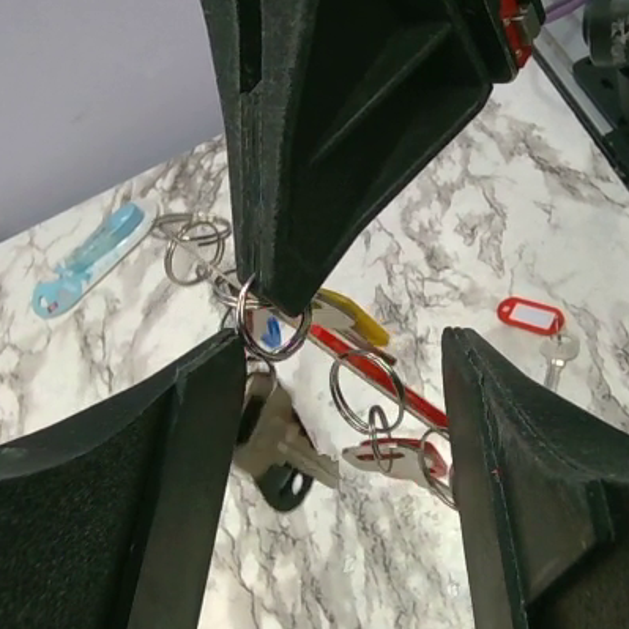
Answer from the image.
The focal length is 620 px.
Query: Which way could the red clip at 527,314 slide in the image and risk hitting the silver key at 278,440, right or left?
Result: Left
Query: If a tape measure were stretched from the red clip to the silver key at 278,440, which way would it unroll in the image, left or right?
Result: Left
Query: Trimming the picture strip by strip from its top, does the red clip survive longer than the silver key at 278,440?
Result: No
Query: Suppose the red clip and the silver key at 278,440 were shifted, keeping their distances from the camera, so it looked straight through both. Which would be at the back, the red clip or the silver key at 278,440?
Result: The red clip
